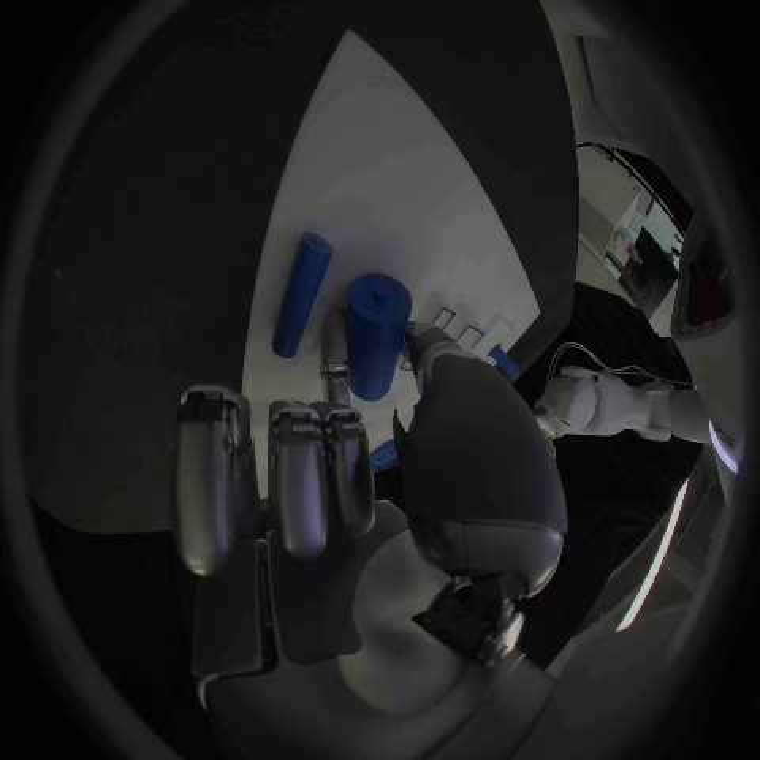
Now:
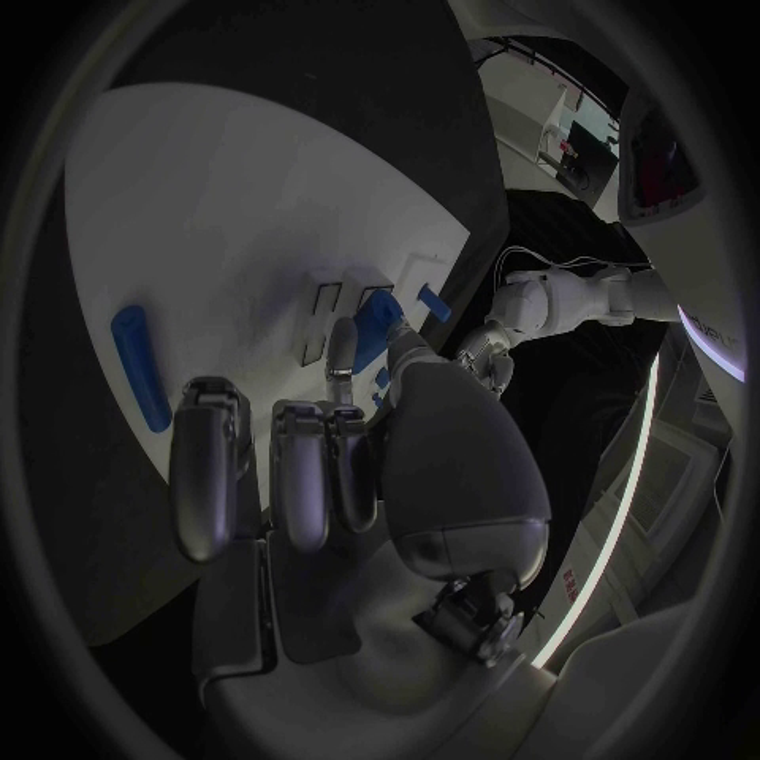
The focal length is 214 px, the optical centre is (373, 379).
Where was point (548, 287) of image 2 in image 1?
[598, 388]
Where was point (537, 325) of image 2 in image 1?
[583, 422]
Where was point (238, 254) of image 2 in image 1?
[400, 246]
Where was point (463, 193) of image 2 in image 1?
[545, 275]
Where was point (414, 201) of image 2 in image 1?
[512, 269]
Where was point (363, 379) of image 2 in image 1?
hidden
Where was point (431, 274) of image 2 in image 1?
[504, 337]
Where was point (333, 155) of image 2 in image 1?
[479, 210]
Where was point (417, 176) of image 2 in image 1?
[520, 249]
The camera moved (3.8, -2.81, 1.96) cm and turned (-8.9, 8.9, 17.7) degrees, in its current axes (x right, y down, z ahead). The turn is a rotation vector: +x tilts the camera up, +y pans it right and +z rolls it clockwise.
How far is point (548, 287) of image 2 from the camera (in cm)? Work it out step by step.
Same point in image 1: (598, 388)
Lens distortion: too large to triangulate
Depth by eye ≈ 33.1 cm
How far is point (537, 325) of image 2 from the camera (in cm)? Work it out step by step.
Same point in image 1: (583, 422)
Lens distortion: too large to triangulate
Depth by eye ≈ 33.9 cm
